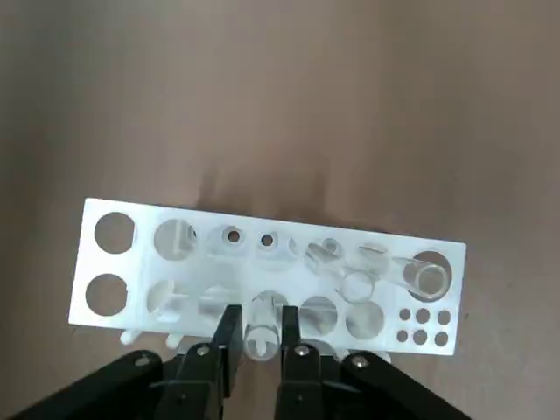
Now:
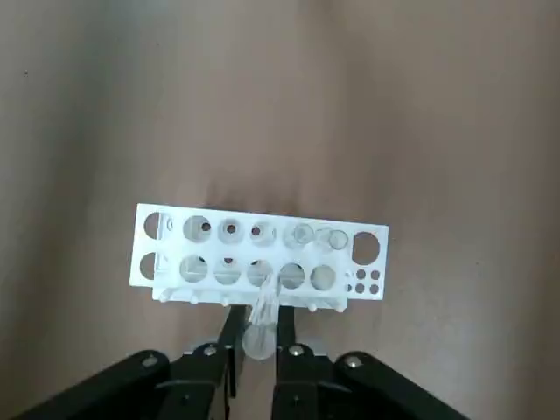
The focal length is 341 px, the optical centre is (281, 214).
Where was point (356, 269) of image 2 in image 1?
[416, 308]
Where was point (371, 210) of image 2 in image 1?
[423, 217]
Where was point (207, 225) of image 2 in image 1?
[193, 233]
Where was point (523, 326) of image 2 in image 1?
out of view
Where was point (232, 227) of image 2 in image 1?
[230, 237]
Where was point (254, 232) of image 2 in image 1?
[262, 246]
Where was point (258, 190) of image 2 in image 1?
[271, 186]
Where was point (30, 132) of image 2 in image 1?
out of view
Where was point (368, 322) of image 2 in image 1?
[417, 371]
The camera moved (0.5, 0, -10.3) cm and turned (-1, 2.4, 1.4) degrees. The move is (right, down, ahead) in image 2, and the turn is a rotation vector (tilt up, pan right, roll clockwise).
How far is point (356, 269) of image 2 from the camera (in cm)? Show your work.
Same point in image 1: (416, 308)
Lens distortion: small
Corrected for the turn = (416, 308) rotated by (1, -2.4, -1.4) degrees = (401, 297)
Shift in x = 401 - 356 = 45 px
Pixels from centre = 401 - 281 = 120 px
Depth = (focal length * move right - pixels from centre * move ahead) / shift = (341 * 0.5 - 120 * (-10.3)) / 45 = (170.5 - (-1236)) / 45 = 1406.5 / 45 = 31.3 cm
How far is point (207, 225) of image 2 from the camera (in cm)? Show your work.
Same point in image 1: (193, 233)
Lens distortion: small
Corrected for the turn = (193, 233) rotated by (1, -2.4, -1.4) degrees = (178, 230)
Shift in x = 178 - 207 = -29 px
Pixels from centre = 178 - 281 = -103 px
Depth = (focal length * move right - pixels from centre * move ahead) / shift = (341 * 0.5 - (-103) * (-10.3)) / (-29) = (170.5 - 1060.9) / (-29) = -890.4 / (-29) = 30.7 cm
